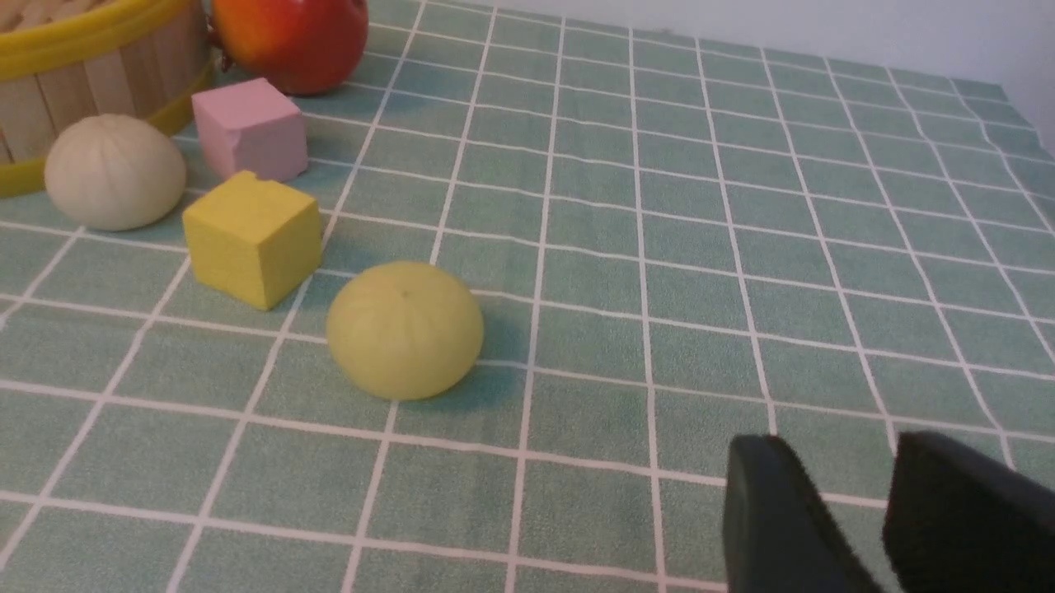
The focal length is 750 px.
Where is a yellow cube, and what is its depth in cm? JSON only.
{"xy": [254, 221], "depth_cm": 28.1}
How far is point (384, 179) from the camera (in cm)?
37.1
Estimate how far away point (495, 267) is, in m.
0.336
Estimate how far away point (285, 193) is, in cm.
29.6
